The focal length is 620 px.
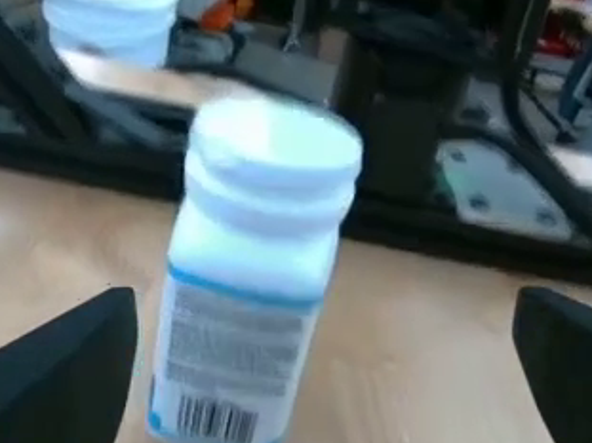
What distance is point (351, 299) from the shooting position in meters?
0.232

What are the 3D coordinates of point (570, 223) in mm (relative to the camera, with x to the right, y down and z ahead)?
(116, 1, 268)

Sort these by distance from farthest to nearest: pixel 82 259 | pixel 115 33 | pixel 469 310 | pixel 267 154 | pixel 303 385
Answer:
pixel 115 33 > pixel 469 310 > pixel 82 259 > pixel 303 385 > pixel 267 154

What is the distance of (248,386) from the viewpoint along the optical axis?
141 mm

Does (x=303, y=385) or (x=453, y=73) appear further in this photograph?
(x=453, y=73)

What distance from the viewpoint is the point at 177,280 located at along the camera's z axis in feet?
0.437

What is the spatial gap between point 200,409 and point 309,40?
0.170 metres

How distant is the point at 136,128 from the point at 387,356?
136 mm

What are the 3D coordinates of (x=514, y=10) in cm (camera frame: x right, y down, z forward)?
(7.6, -7.3, 21.5)

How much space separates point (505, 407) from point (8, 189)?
205 mm

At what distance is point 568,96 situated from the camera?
10.523 ft

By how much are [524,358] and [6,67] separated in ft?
0.721

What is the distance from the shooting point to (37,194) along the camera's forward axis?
0.824ft

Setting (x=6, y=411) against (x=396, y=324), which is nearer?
(x=6, y=411)

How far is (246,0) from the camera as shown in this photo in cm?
300.8

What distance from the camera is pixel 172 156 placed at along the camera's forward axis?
0.254 m

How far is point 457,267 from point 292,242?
15.7 centimetres

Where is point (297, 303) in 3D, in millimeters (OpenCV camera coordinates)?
(0, 17, 131)

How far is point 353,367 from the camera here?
7.84 inches

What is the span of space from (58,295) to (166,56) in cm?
203.9

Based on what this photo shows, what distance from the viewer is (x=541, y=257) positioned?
10.57 inches

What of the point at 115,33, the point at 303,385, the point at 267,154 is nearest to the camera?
the point at 267,154
